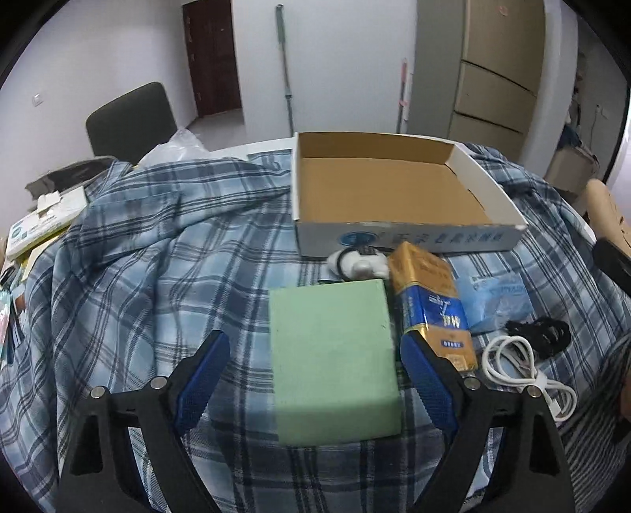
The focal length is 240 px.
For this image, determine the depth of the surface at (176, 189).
21.7 cm.
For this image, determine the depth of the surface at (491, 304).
14.0 cm.
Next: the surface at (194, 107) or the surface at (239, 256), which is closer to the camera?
The surface at (239, 256).
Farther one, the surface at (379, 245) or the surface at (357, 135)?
The surface at (357, 135).
